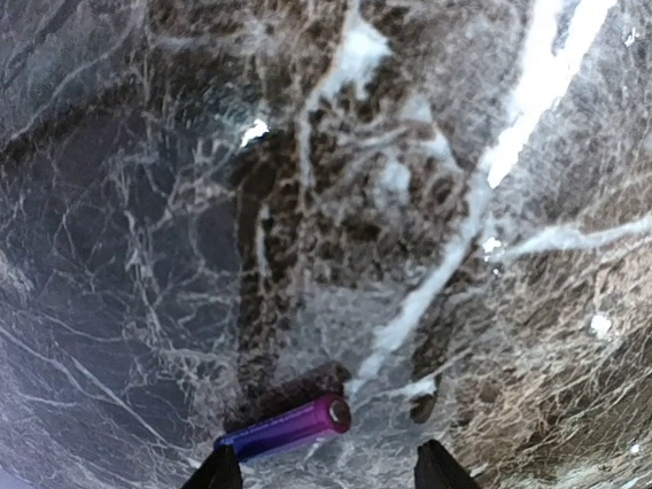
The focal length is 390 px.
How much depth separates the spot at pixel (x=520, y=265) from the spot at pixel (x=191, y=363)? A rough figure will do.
about 23 mm
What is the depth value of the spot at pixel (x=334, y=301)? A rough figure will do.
about 73 mm
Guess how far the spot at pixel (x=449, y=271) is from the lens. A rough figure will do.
about 67 mm
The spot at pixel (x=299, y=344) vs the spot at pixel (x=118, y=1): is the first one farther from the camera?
yes
